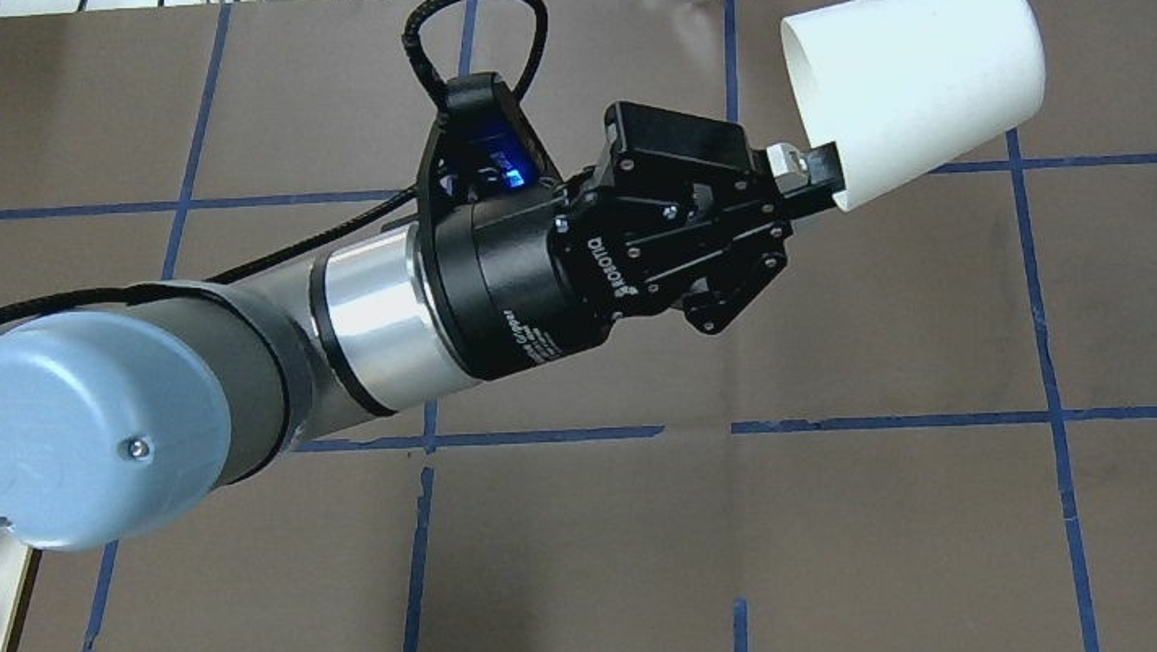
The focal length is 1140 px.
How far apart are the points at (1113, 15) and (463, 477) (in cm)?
71.4
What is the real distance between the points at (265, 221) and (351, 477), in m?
0.266
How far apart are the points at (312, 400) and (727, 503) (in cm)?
42.9
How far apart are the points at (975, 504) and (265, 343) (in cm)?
55.6
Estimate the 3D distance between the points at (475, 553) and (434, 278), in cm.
42.4
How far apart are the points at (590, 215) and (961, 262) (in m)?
0.551
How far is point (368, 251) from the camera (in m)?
0.475
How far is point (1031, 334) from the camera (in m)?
0.903
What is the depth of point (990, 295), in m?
0.919
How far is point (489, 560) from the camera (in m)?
0.850
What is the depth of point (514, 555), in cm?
85.1
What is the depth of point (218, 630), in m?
0.836
